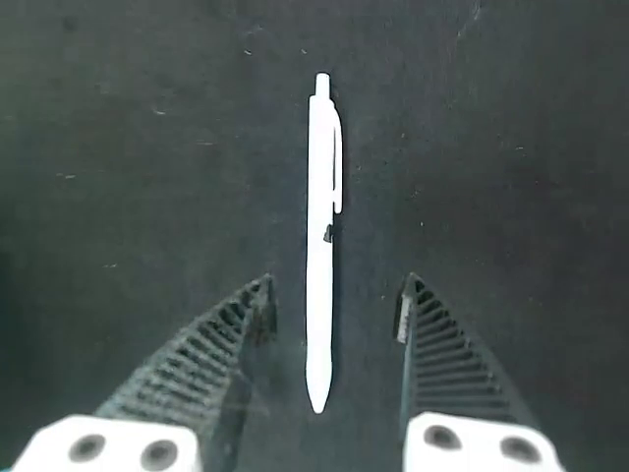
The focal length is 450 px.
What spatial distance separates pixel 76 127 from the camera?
0.660ft

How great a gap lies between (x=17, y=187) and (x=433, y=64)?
194mm

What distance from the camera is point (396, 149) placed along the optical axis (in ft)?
0.640

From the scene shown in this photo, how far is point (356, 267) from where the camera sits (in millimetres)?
198

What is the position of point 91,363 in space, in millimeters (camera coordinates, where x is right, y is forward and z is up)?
(-99, 204, -60)

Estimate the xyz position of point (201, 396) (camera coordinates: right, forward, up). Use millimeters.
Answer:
(-21, 87, -32)

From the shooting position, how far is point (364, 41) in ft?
0.638

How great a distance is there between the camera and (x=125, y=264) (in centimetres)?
20.2

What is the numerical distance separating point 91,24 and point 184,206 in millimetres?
91

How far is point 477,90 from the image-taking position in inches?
7.59

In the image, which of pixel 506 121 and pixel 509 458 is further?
pixel 506 121

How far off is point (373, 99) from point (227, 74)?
0.066 m

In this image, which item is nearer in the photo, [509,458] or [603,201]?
[509,458]

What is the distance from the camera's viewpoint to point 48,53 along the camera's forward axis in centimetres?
20.1

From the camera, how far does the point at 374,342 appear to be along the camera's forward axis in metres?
0.199

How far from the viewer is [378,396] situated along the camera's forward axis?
201 millimetres

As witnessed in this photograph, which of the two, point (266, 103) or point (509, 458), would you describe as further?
point (266, 103)

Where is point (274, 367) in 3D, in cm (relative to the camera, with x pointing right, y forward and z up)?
(-1.5, 20.2, -6.1)

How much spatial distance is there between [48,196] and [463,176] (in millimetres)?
185

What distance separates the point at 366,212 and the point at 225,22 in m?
0.105

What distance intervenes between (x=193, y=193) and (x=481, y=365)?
144mm
